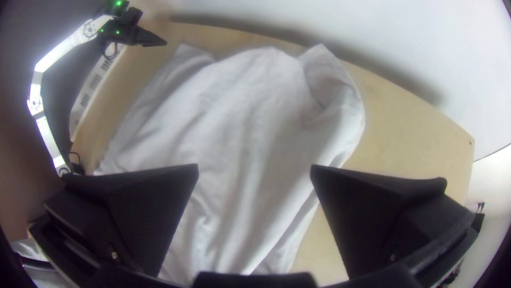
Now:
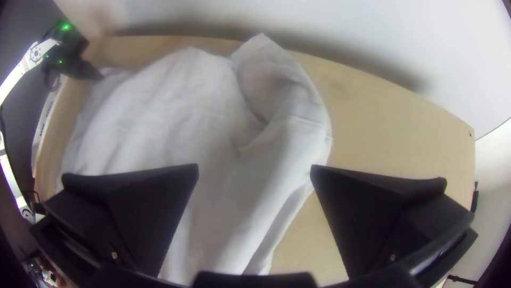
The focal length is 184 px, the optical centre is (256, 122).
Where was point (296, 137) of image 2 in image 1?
[345, 116]
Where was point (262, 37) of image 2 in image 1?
[321, 47]
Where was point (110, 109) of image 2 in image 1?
[196, 84]
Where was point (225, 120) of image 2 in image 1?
[295, 102]
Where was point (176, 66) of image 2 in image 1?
[260, 59]
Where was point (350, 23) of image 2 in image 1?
[385, 42]
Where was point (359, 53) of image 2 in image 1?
[390, 66]
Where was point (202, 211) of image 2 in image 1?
[272, 164]
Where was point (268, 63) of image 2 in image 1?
[325, 67]
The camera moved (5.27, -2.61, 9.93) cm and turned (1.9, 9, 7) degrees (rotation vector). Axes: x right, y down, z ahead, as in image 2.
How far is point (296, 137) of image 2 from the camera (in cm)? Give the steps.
Same point in image 1: (345, 116)
Lens distortion: too large to triangulate
Depth by eye ≈ 16.2 cm
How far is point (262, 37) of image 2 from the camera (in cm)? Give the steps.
Same point in image 1: (321, 47)
Lens distortion: too large to triangulate
Depth by eye ≈ 25.7 cm
